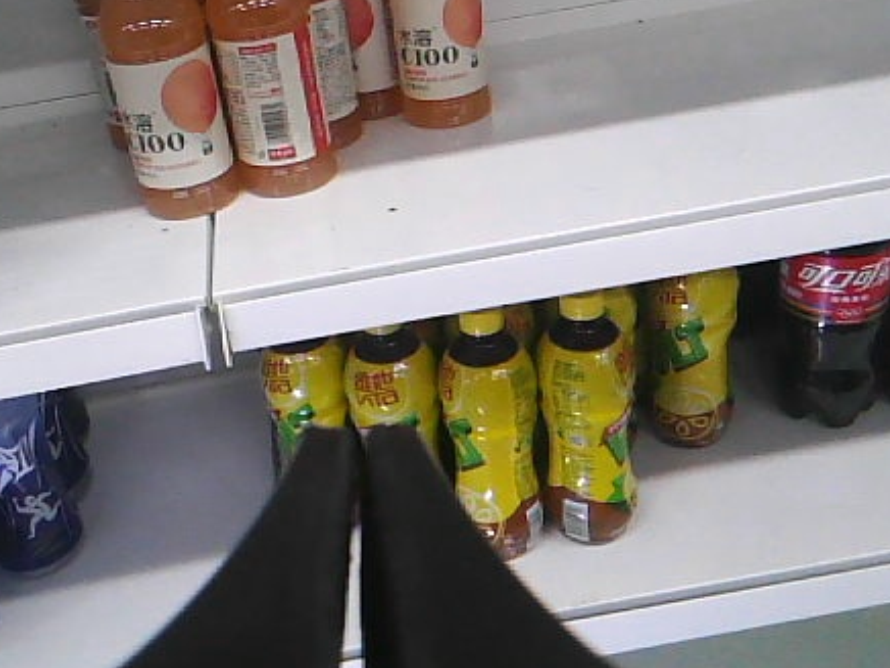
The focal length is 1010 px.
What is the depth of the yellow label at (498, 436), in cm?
69.9
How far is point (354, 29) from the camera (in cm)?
71.0
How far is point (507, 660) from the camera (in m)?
0.071
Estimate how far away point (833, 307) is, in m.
0.764
